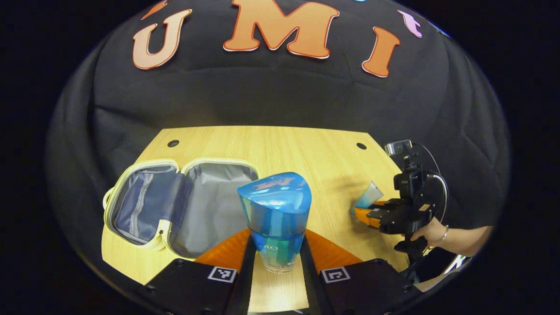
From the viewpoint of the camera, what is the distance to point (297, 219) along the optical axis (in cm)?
9.1

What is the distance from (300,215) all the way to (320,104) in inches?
26.21

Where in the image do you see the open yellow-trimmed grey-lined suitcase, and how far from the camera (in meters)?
[181, 206], 0.321 meters

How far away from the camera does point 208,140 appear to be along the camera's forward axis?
2.036ft

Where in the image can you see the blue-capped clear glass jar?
(275, 218)

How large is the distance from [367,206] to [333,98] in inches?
21.01

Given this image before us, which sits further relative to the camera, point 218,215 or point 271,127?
point 271,127

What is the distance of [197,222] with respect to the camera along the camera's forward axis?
31.7cm

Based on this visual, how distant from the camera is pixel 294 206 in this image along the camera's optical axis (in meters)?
0.088

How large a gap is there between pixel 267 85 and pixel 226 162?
37.6 centimetres

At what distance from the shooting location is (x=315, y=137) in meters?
0.725

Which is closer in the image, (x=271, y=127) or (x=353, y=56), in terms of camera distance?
(x=353, y=56)

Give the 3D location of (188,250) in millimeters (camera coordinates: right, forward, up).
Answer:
(-213, 253, -243)

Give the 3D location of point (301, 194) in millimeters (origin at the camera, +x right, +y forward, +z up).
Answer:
(13, 93, -26)

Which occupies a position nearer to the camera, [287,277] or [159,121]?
[287,277]

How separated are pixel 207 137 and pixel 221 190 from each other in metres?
0.342

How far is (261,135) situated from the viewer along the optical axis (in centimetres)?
68.3

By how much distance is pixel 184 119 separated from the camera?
615 mm

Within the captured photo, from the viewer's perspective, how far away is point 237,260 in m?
0.078

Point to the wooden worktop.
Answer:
(307, 150)
